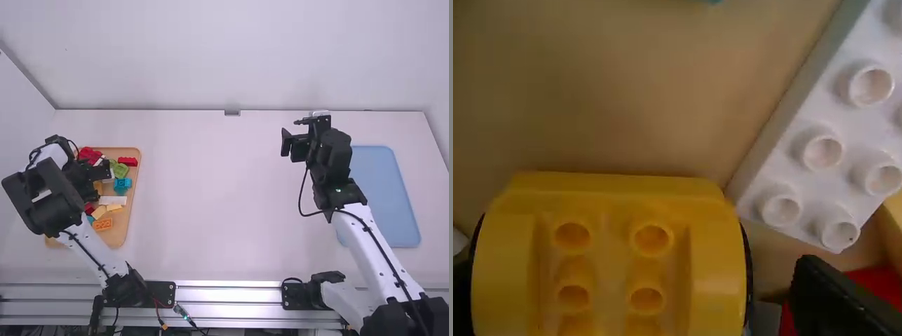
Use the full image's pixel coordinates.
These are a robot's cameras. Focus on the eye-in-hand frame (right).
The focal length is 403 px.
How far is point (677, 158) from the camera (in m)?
0.102
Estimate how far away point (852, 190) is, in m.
0.097
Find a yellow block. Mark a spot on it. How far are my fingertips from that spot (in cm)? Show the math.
Where the fingertips would meet: at (638, 281), depth ≈ 9.5 cm
Yellow block: at (609, 224), depth ≈ 7.9 cm
Forward = object depth - fingertip depth = 7.9 - 9.5 = -1.6 cm
Right of the fingertips ≈ -0.6 cm
Down from the fingertips ≈ -1.7 cm
Total distance = sqrt(forward^2 + right^2 + down^2) = sqrt((-1.6)^2 + (-0.6)^2 + (-1.7)^2) = 2.4 cm
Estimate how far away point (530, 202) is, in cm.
8.3
